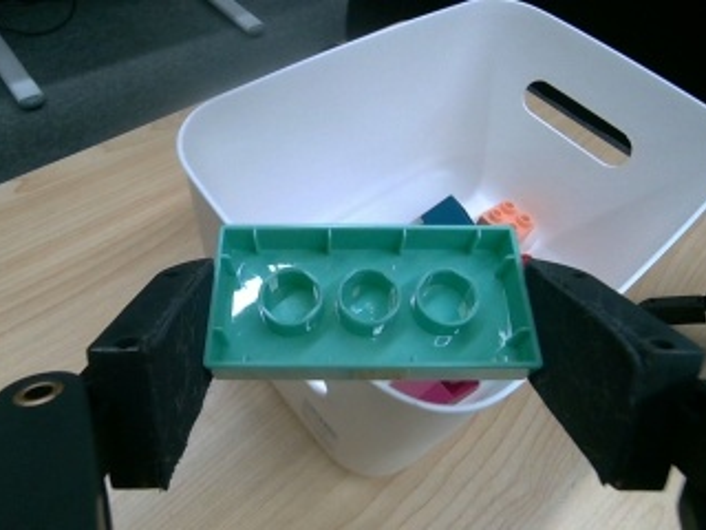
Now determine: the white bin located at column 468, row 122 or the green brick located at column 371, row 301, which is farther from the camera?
The white bin is the more distant one.
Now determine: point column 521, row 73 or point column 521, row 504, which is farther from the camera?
Point column 521, row 73 is the more distant one.
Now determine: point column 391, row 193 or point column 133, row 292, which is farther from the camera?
Point column 391, row 193 is the more distant one.
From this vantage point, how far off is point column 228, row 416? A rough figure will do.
I'd estimate 28cm.
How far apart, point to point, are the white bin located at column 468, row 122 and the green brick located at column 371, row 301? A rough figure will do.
My estimate is 33cm.
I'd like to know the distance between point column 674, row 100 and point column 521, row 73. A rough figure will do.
About 10cm, straight-line.
